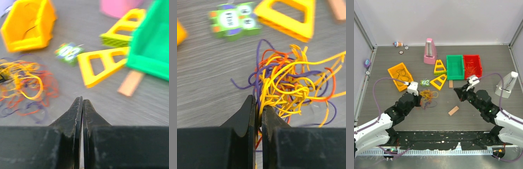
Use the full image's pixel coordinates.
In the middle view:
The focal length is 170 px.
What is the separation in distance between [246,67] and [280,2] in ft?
0.432

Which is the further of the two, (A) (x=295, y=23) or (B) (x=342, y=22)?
(B) (x=342, y=22)

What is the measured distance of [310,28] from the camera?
260 millimetres

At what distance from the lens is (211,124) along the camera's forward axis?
222 mm

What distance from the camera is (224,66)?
0.244 metres

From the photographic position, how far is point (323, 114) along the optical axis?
24.4cm

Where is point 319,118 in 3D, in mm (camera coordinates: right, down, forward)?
(84, 50, 242)

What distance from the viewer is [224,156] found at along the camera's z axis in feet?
0.123

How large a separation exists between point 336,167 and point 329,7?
0.319 metres

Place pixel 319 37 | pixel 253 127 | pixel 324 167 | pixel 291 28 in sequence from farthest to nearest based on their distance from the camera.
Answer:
1. pixel 319 37
2. pixel 291 28
3. pixel 253 127
4. pixel 324 167

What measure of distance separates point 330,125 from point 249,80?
13.7 centimetres

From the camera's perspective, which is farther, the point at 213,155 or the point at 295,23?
the point at 295,23

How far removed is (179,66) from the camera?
0.236 metres

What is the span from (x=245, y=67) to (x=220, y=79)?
0.039 meters

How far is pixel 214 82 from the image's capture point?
0.777 feet

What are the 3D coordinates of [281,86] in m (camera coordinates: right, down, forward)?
(0.018, 0.002, 0.154)

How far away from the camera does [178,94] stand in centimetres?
22.7

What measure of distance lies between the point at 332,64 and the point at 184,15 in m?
0.248

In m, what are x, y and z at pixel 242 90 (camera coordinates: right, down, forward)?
(-0.027, 0.009, 0.239)

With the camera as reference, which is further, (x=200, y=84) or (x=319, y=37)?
(x=319, y=37)

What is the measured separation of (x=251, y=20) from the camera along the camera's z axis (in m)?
0.248

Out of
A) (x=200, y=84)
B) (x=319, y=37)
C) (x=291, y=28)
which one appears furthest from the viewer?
(x=319, y=37)

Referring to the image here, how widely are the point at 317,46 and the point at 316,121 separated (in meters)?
0.121
